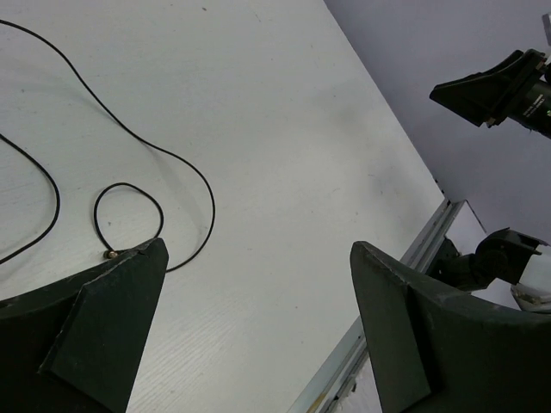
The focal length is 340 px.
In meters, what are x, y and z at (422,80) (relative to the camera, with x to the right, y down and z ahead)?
(0.348, -0.294, 0.761)

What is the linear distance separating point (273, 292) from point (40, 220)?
0.232 metres

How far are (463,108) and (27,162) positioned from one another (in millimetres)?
509

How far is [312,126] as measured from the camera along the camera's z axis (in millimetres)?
543

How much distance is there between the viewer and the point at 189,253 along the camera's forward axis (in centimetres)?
33.4

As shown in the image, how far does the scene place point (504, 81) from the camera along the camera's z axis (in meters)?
0.422

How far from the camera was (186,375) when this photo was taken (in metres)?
0.289

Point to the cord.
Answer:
(157, 147)

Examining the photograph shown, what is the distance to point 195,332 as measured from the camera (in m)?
0.307

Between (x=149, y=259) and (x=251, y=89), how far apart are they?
0.402 meters

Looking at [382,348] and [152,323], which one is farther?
[152,323]

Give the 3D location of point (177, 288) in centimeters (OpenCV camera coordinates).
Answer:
(-8.5, 7.3, 31.3)

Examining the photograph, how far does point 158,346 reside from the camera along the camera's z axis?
284 millimetres

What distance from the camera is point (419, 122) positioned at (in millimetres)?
796

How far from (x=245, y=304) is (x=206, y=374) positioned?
7.8 centimetres

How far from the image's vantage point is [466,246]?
71.7 cm

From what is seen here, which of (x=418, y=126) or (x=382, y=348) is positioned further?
(x=418, y=126)

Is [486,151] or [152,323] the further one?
[486,151]
